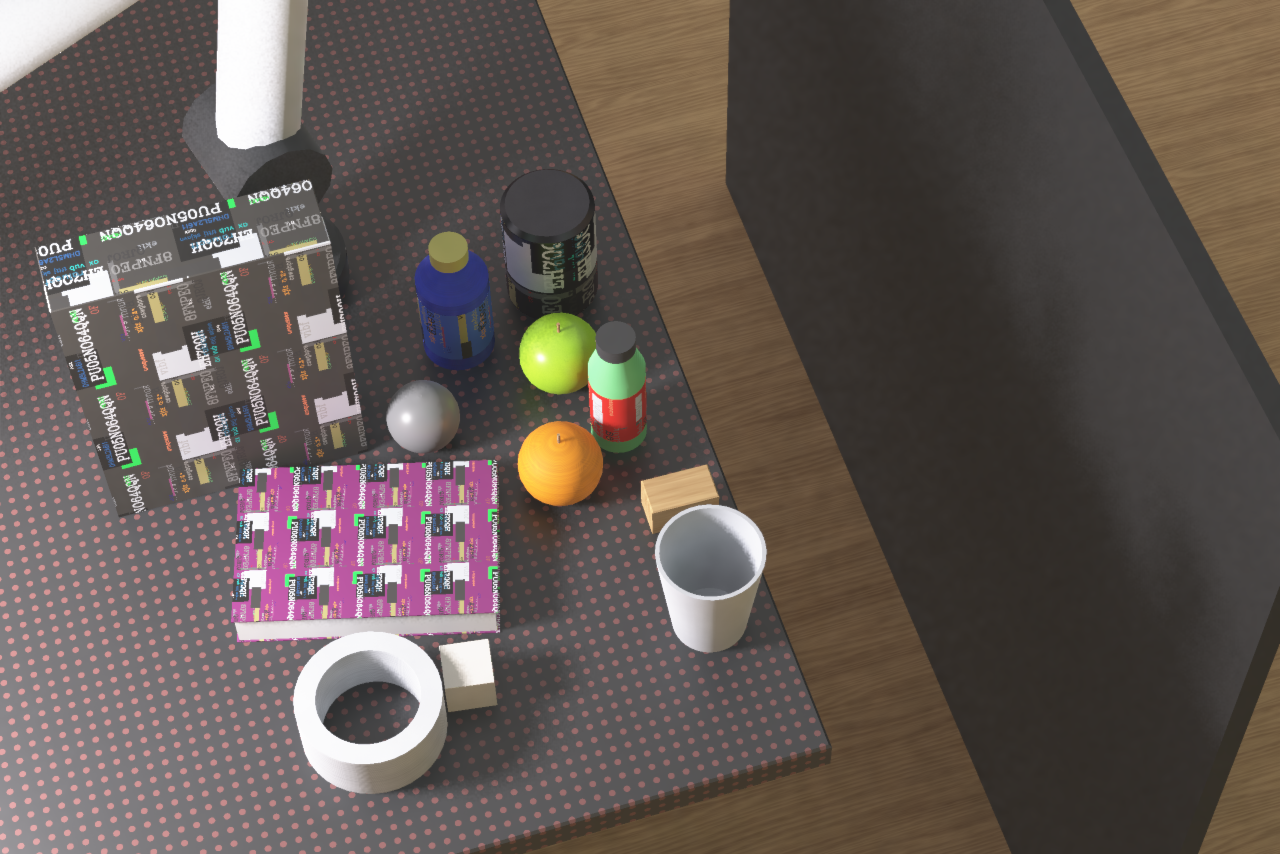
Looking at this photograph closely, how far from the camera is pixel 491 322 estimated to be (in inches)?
82.49

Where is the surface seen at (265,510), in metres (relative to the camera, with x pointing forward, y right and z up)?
(2.004, -0.283, -0.063)

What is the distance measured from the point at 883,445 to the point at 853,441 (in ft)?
0.439

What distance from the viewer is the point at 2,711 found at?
6.390 ft

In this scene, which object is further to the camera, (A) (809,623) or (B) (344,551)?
(A) (809,623)

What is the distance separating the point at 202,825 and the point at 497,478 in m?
0.352

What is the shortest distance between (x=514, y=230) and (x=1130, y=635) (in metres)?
0.651

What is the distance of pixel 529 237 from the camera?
2.048 metres

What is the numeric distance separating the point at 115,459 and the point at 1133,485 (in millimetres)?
815

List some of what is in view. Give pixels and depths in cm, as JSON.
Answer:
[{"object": "block", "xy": [468, 675], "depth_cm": 191.8}, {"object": "bottle", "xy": [617, 389], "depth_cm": 199.4}]

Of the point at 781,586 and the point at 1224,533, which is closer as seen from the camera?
the point at 1224,533

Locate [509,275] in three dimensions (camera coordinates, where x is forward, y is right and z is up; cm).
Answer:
(211.3, -10.4, 12.1)

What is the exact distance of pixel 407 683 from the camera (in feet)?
6.372

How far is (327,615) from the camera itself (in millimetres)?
1953

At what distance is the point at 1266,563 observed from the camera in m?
1.925

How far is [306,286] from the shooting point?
1.878 m

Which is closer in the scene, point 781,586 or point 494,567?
point 494,567

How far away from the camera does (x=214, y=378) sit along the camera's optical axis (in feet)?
6.339
